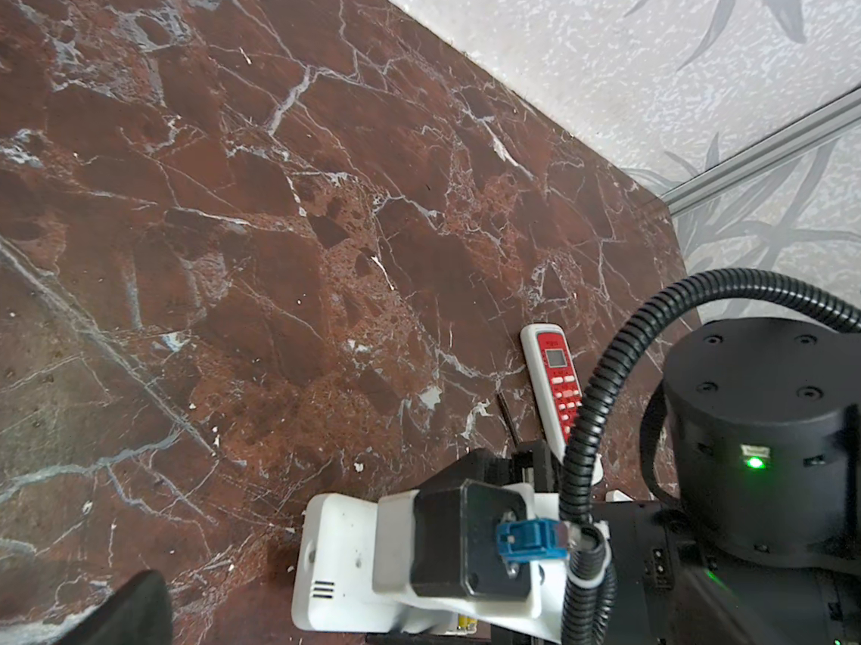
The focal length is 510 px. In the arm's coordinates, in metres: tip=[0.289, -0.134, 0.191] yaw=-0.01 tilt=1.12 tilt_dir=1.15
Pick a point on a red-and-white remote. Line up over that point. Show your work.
Red-and-white remote: at (555, 381)
Spot straight below the gripper: (142, 612)
Offset right in the picture ≈ 0.285 m
Offset up in the picture ≈ 0.162 m
Picture right, in the arm's axes = (cos(yaw), sin(yaw)) = (cos(-0.01), sin(-0.01)) = (1.000, -0.010)
Picture up, in the arm's axes = (-sin(yaw), cos(yaw)) = (0.010, 1.000)
Move = offset right · picture right + offset up · picture up = 0.285 · (1.000, -0.010) + 0.162 · (0.010, 1.000) = (0.287, 0.159) m
New position = tip + move = (0.289, -0.134) + (0.287, 0.159) = (0.576, 0.025) m
Distance to move = √(0.287² + 0.159²) = 0.328 m
Lined up to begin with (within 0.02 m)? 0.328 ≥ 0.02, so no
